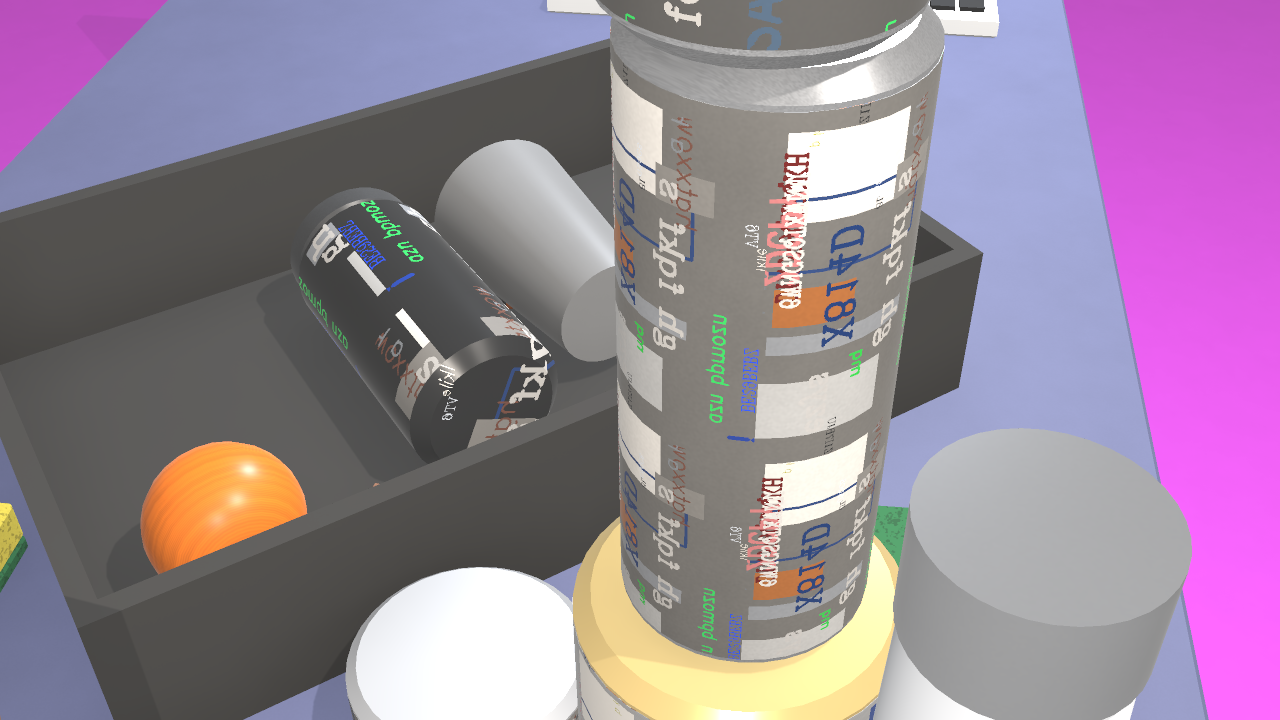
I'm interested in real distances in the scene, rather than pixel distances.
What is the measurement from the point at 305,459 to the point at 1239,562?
132.8 centimetres

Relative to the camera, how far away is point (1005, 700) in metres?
0.15

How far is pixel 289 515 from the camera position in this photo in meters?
0.51

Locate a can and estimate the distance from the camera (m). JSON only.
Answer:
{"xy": [761, 330], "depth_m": 0.225}

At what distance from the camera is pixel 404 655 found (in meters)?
0.47

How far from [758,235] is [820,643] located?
0.343 ft

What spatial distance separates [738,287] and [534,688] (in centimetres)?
27.3

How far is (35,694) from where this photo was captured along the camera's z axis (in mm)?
502

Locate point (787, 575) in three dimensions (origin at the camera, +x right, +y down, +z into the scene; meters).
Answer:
(0.028, 0.041, 0.263)

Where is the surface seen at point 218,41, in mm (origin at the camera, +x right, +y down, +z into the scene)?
(-279, -211, 913)

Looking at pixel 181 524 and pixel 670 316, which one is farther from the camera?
pixel 181 524

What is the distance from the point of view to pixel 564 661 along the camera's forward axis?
469mm

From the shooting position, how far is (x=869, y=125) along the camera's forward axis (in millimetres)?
205

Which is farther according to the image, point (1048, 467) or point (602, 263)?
point (602, 263)

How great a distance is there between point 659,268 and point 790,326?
0.077 ft

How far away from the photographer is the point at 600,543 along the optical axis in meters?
0.31

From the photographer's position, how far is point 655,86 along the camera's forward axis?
20.7 cm

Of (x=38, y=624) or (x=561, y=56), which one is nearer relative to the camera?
(x=38, y=624)

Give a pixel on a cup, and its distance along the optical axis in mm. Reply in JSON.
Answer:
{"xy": [535, 243], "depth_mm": 613}
